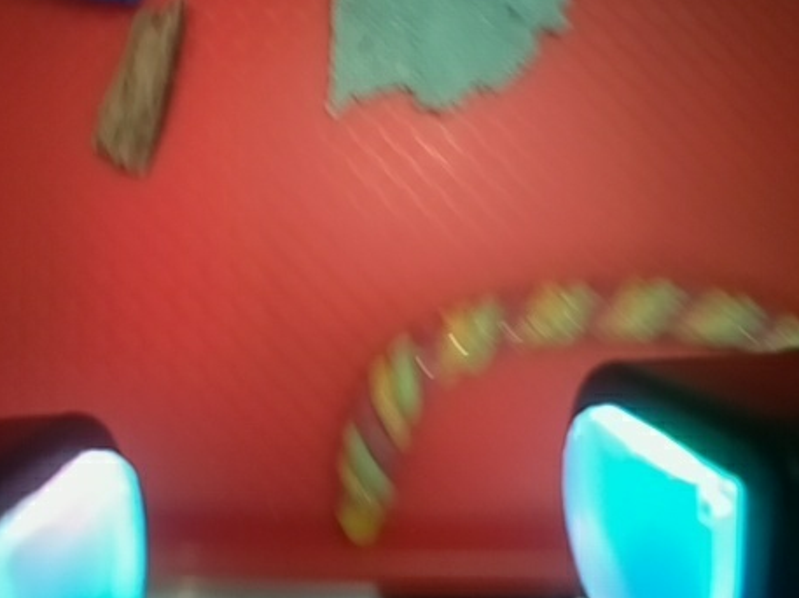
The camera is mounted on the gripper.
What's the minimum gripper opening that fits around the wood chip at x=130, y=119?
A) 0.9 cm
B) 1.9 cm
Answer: B
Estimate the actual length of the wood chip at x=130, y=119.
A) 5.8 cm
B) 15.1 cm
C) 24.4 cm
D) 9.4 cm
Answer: A
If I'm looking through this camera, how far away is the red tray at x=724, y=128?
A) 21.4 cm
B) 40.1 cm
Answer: A
